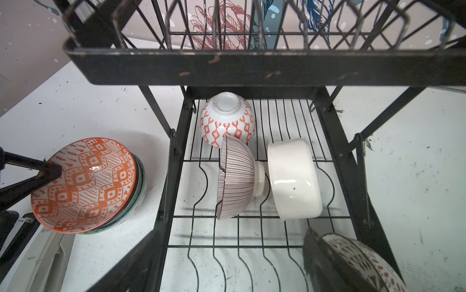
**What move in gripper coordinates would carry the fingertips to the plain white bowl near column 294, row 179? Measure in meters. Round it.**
0.08 m to the right; 0.04 m down; 0.09 m forward

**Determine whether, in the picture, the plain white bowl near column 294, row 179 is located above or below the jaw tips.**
above

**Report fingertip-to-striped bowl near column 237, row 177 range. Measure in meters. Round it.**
0.10 m

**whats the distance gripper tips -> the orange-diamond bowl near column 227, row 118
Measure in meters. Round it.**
0.21 m

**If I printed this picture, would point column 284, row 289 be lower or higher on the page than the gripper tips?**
lower

